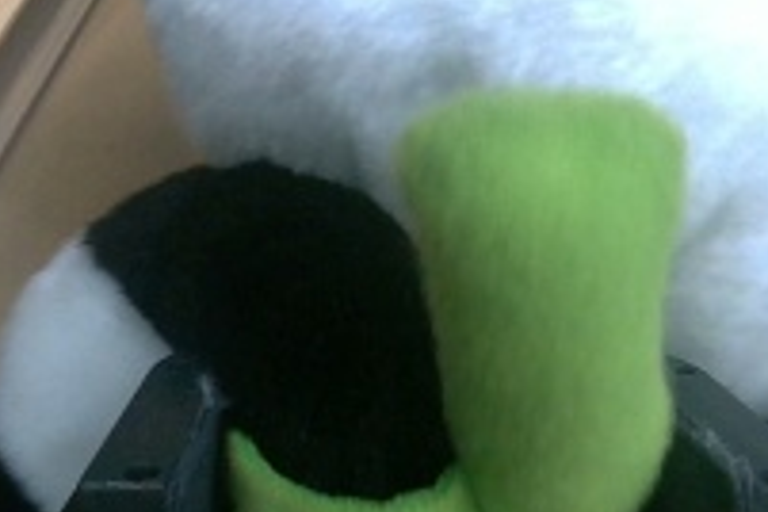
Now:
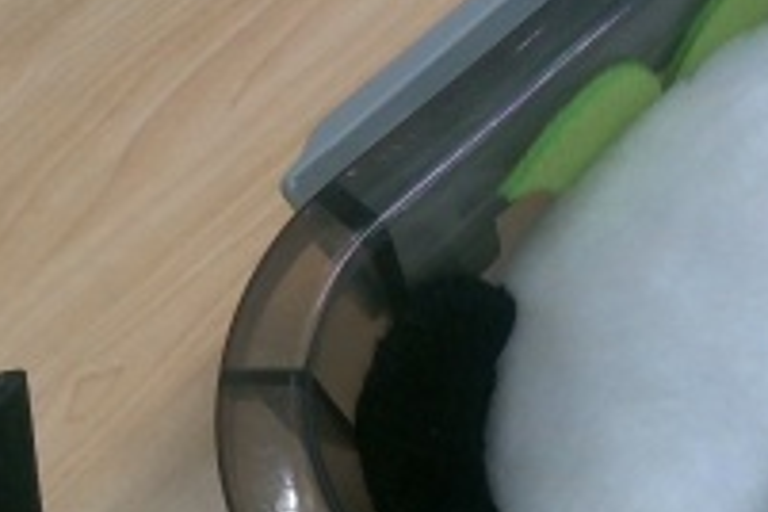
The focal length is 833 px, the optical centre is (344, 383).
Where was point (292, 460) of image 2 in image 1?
moved
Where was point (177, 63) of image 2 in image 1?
out of view
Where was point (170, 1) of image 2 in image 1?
out of view
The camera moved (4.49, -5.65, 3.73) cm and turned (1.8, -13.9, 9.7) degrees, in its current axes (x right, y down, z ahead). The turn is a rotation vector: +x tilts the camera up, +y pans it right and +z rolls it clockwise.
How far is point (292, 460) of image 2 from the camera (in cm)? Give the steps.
In image 1: it moved, so can't triangulate
Depth ≈ 8.8 cm
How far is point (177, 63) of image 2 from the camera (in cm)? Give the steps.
In image 1: out of view, so can't triangulate
Depth ≈ 28.6 cm
